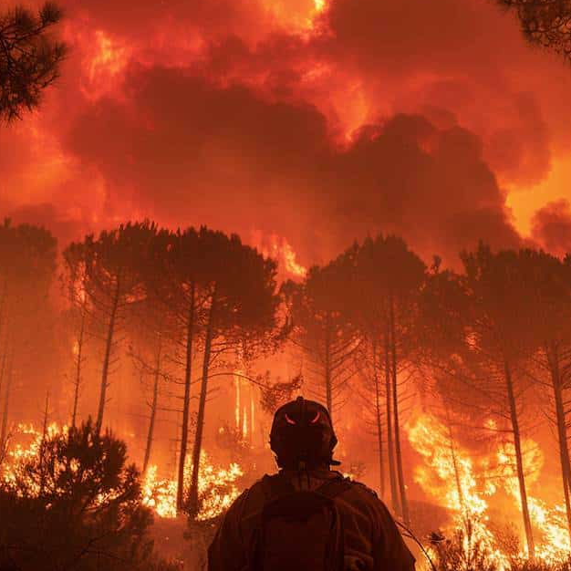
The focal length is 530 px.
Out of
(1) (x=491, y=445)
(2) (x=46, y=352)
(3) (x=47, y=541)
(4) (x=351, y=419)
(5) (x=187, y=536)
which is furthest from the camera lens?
(4) (x=351, y=419)

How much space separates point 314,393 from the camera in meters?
25.5

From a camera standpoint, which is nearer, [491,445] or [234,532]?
[234,532]

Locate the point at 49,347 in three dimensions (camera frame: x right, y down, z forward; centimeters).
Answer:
(-1559, 408, 3531)

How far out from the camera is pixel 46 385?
36.8 m

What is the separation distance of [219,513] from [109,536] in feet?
21.8

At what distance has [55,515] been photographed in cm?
721

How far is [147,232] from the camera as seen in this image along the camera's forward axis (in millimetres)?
24375

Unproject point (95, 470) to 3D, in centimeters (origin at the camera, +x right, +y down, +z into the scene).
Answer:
(-310, 302, 870)

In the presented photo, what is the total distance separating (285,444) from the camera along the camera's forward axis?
3258 millimetres

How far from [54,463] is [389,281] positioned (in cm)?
1752

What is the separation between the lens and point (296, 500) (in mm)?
2714

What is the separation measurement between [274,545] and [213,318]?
677 inches

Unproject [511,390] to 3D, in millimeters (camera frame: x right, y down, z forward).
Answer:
(7712, 3594, 17724)

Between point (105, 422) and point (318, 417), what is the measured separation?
46774 millimetres

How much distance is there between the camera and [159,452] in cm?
3946

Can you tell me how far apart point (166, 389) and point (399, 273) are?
89.3 feet

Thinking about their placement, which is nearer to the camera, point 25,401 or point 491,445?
point 491,445

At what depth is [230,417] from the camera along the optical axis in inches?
2127

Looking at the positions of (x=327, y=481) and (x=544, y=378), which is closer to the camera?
(x=327, y=481)

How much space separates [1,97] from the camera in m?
6.35

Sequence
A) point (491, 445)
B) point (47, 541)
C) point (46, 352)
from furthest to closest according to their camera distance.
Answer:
point (46, 352)
point (491, 445)
point (47, 541)

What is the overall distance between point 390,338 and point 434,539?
1924cm
